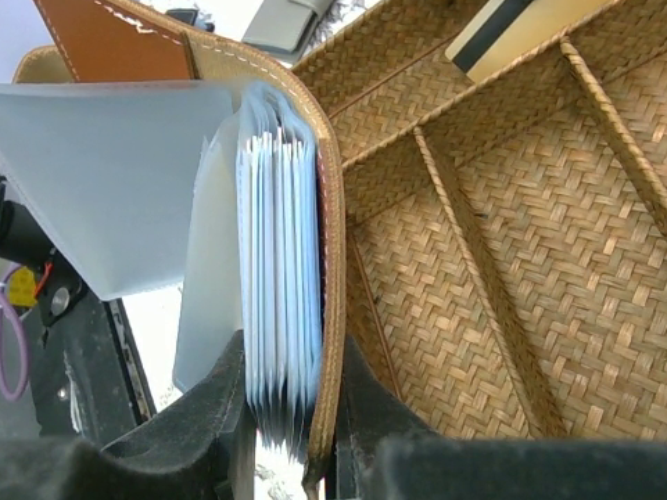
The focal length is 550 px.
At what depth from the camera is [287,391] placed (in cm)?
9.6

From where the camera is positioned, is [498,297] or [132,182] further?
[498,297]

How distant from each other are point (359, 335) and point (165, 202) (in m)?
0.200

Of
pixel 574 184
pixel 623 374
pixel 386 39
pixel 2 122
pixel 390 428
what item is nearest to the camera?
pixel 390 428

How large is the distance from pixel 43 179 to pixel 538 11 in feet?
0.919

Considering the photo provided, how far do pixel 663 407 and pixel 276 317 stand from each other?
0.235 m

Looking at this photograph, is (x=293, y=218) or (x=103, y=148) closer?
(x=293, y=218)

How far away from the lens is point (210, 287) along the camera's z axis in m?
0.132

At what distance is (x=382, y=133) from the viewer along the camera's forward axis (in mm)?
396

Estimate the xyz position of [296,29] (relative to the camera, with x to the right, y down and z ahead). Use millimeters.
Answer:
(-32, -186, 466)

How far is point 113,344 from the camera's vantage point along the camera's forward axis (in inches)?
19.86

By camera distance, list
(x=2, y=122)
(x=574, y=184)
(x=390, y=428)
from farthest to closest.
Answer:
(x=574, y=184)
(x=2, y=122)
(x=390, y=428)

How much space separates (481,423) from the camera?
0.967ft

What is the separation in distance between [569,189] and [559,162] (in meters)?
0.018

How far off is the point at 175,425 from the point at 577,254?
0.879ft

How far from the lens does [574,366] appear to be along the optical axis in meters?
0.279

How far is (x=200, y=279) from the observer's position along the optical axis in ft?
0.435

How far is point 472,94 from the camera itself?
11.96 inches

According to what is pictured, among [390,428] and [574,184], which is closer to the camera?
[390,428]

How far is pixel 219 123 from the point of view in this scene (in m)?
0.128

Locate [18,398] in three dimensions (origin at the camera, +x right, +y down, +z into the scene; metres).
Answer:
(-0.335, 0.158, 0.560)

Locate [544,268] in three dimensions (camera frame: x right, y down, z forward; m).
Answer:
(0.118, 0.010, 0.305)

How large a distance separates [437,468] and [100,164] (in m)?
0.137
